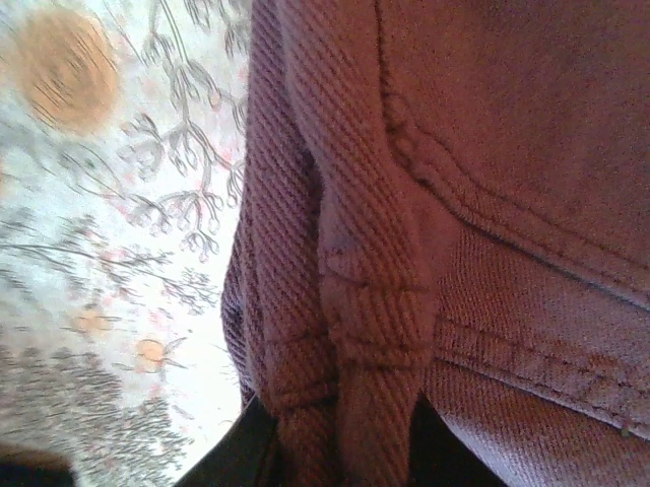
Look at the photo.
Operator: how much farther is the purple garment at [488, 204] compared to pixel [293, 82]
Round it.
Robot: 5 centimetres
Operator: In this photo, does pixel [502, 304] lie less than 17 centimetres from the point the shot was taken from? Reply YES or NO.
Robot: YES
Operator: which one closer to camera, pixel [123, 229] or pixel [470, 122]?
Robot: pixel [470, 122]
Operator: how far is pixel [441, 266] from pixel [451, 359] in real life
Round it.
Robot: 3 centimetres
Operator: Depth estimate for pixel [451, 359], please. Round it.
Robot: 13 centimetres
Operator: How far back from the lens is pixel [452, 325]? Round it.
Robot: 13 centimetres
